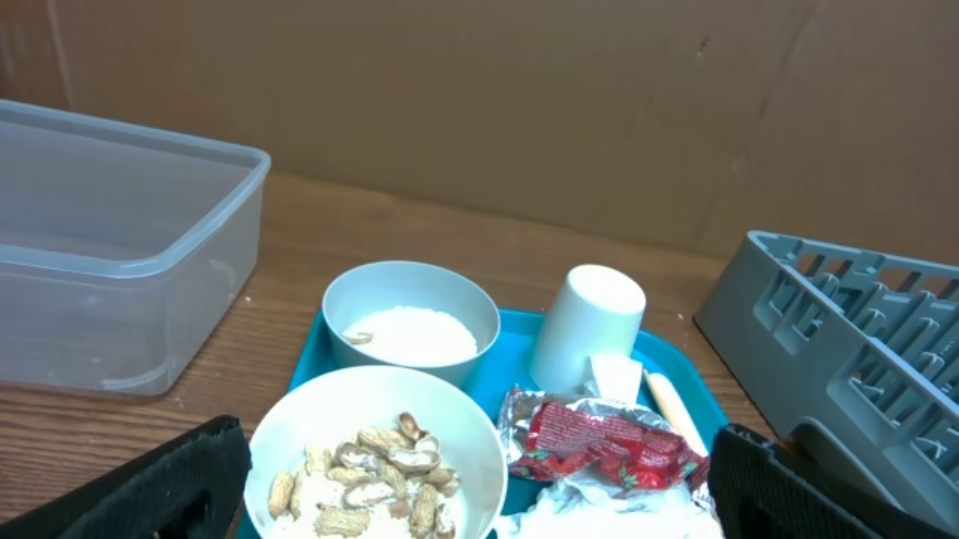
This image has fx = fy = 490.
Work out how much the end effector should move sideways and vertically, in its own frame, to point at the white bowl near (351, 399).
left: 7.1 cm; down: 10.8 cm

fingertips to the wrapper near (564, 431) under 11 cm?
no

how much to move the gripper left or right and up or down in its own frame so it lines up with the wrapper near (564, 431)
right: 4.2 cm; down: 10.6 cm

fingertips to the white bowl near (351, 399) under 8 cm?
no

